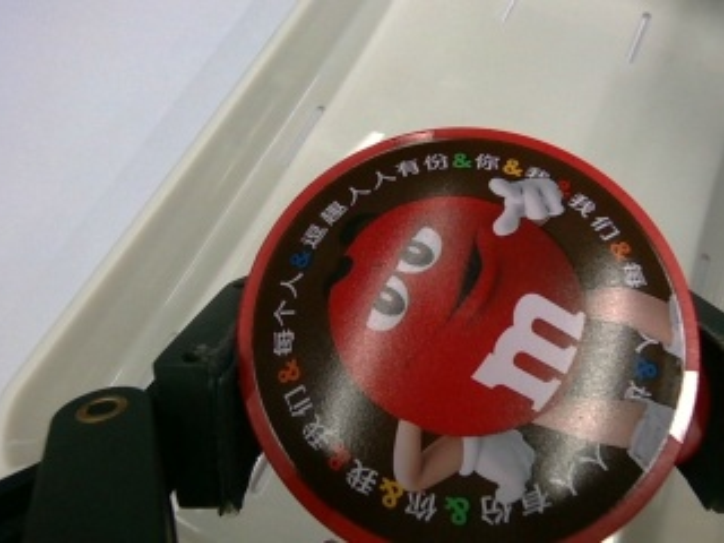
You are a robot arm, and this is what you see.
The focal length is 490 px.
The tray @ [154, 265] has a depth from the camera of 18.9 cm.
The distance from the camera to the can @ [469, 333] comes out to 7.0 cm.
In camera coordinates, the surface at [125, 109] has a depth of 24.8 cm.
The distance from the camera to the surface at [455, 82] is 22.8 cm.
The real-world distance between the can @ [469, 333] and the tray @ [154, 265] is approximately 15.1 cm.
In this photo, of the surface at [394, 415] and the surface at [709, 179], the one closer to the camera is the surface at [394, 415].
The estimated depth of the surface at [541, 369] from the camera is 6.7 cm.
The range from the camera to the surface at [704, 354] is 7.1 cm.
